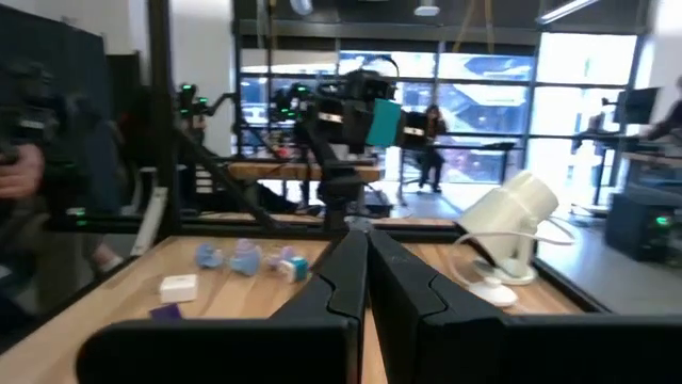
Camera-to-spot at pixel [166, 121] range? Answer in a sentence. Answer: The distance from the camera to the spot at pixel [166, 121] is 70.3 cm.
Camera-to-spot at pixel [570, 287] range? Answer in a sentence. Answer: The distance from the camera to the spot at pixel [570, 287] is 53.6 cm.
Camera-to-spot at pixel [676, 89] range? Answer in a sentence. Answer: The distance from the camera to the spot at pixel [676, 89] is 386.4 cm.
Camera-to-spot at pixel [510, 126] range? Answer in a sentence. Answer: The distance from the camera to the spot at pixel [510, 126] is 437.5 cm.
Camera-to-spot at pixel [345, 136] range? Answer in a sentence. Answer: The distance from the camera to the spot at pixel [345, 136] is 53.3 cm.
Camera-to-spot at pixel [74, 297] range? Answer in a sentence. Answer: The distance from the camera to the spot at pixel [74, 297] is 48.8 cm.
